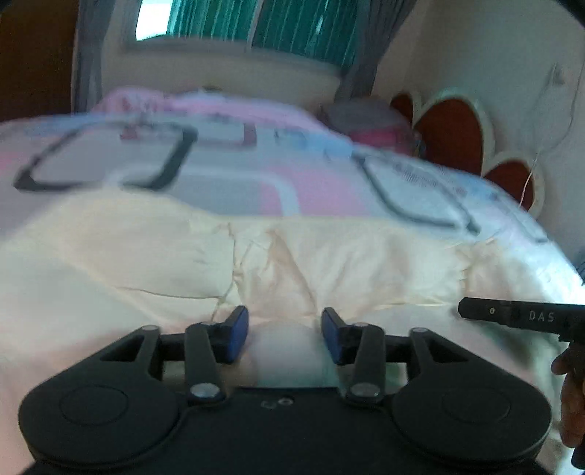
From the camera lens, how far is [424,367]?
0.224ft

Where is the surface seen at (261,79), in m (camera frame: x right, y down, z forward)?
(-0.145, -1.111, 1.563)

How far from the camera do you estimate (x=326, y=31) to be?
1.436 m

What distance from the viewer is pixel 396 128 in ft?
4.388

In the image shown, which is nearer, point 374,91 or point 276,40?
point 276,40

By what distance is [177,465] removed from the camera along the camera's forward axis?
0.117ft

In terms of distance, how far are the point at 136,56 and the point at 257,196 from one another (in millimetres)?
1713

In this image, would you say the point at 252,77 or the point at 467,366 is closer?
the point at 467,366

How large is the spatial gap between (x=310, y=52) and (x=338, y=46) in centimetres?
21.3

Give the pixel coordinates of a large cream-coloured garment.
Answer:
[278,263]

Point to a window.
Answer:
[241, 25]

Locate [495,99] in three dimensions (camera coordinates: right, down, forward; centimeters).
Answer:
(112.3, -78.5, 95.5)

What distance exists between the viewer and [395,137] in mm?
1329

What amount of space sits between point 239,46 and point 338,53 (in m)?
0.693

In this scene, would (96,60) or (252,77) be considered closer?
(96,60)

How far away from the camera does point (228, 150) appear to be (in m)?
0.410

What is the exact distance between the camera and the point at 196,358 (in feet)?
0.250

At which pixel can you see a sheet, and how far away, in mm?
(234, 164), 366 mm

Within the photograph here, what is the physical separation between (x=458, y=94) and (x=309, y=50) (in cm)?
101.7

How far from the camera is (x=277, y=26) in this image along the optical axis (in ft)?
4.471
